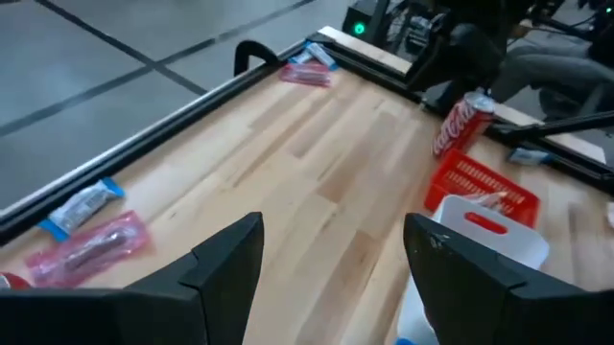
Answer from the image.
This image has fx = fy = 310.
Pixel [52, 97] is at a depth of 171.6 centimeters.
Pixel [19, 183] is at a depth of 132.5 centimeters.
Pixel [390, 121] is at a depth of 64.1 centimeters.
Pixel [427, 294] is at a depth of 9.0 centimeters.
